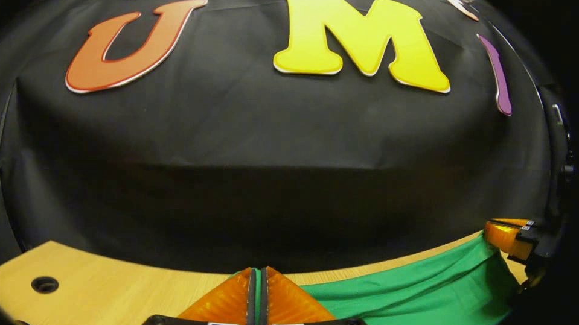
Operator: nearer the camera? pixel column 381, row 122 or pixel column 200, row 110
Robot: Pixel column 200, row 110.
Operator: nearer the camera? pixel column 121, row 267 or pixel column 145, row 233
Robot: Pixel column 121, row 267.
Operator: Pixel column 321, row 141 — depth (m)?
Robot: 0.272 m.
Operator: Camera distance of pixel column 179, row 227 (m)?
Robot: 0.248 m.
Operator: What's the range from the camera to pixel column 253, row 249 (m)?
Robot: 0.267 m.
